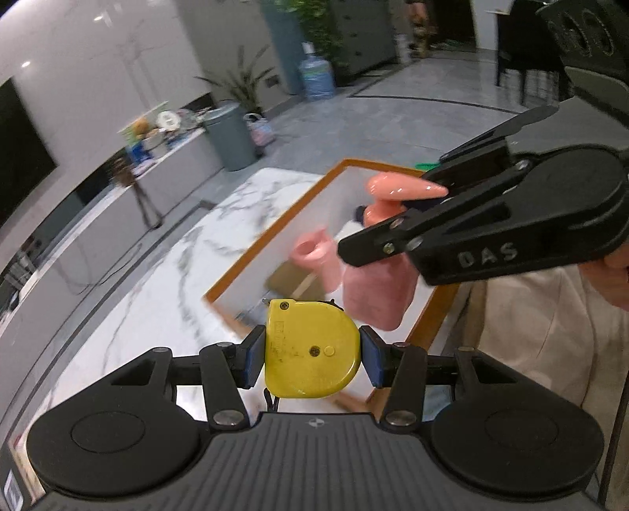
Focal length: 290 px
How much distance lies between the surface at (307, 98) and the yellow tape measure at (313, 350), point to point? ~287 centimetres
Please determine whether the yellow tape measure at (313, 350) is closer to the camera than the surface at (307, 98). Yep
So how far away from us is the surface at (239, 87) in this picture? ~181 centimetres
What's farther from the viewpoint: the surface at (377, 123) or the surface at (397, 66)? The surface at (397, 66)
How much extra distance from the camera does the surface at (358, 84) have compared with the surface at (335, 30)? ~46 centimetres
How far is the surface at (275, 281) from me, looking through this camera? ~36 centimetres
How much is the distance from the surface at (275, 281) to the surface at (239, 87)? ~200 centimetres
